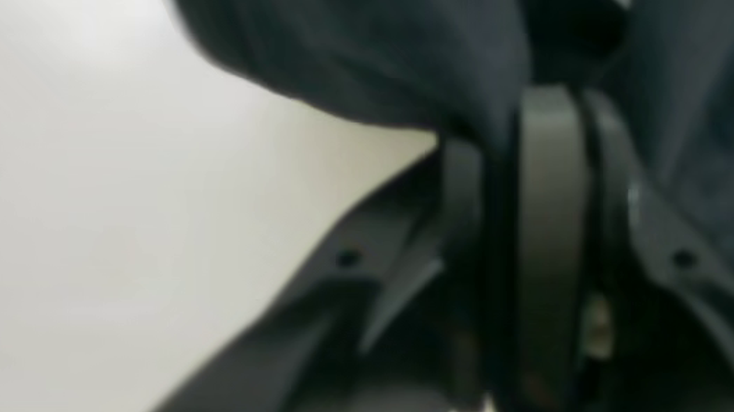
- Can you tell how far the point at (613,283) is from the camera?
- 9.3 cm
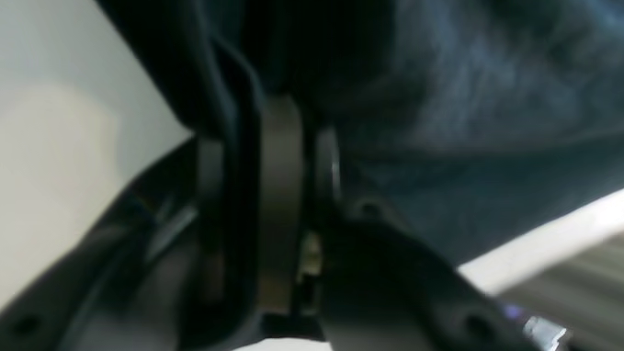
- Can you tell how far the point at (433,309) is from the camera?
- 6.8 cm
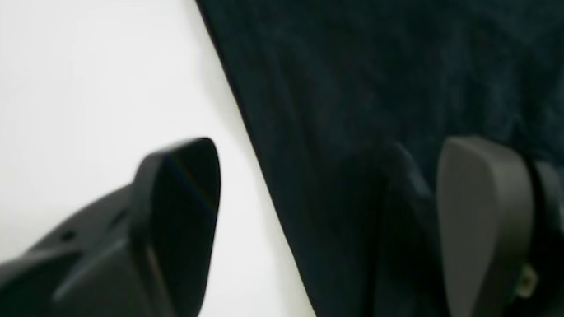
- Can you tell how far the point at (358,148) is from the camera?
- 19.9 cm
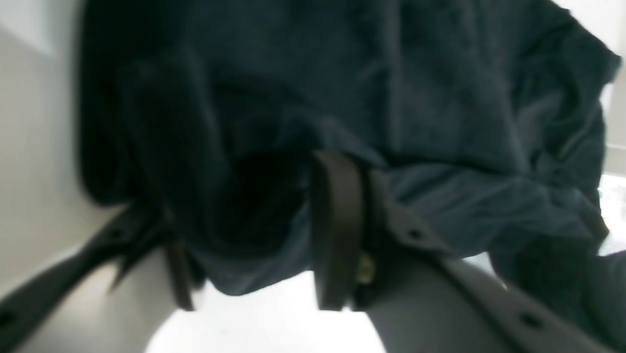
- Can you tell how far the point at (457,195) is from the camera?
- 21.6 cm
